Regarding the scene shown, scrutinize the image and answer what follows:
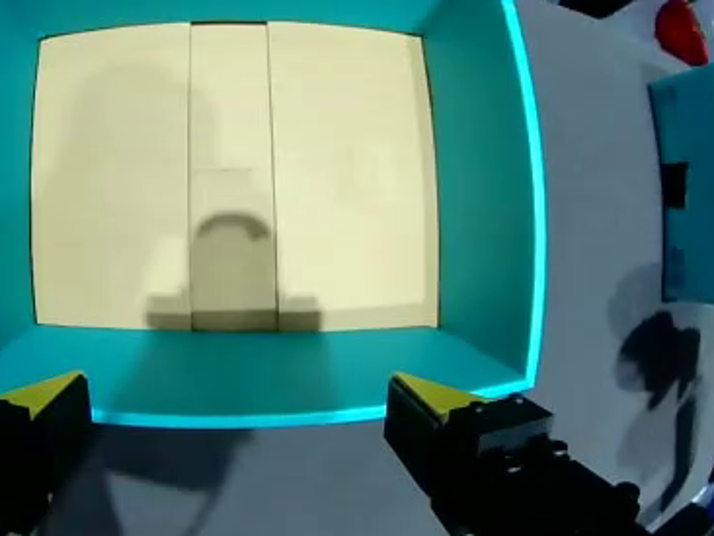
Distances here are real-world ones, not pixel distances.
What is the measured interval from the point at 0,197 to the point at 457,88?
367mm

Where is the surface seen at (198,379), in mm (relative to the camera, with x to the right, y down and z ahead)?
(-93, 69, 231)

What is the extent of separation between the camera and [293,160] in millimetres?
322

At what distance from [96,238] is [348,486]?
330 mm

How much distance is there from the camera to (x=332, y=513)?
374 mm

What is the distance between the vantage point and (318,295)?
33.8 cm

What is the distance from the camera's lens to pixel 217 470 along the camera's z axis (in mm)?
337

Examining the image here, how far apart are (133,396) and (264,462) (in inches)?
7.51

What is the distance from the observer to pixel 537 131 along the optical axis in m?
0.231

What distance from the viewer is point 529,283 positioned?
0.243 m

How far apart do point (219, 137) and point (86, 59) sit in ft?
0.466

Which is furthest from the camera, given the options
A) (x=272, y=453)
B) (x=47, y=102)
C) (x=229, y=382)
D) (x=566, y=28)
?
(x=566, y=28)

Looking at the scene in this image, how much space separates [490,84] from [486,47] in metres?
0.027

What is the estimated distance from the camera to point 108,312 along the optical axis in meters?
0.292

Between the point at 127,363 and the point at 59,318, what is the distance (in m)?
0.111

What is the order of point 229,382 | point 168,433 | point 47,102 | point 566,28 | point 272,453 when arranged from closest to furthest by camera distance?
point 229,382
point 47,102
point 168,433
point 272,453
point 566,28

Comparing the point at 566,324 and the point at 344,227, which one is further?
the point at 566,324

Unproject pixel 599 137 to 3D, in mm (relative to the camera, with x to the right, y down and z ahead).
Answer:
(306, -143, 422)

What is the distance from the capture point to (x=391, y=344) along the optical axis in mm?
318

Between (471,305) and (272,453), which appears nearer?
(471,305)

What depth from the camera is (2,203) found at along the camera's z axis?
22.2cm

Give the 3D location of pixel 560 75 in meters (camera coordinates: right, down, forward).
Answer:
(0.249, -0.208, 0.399)
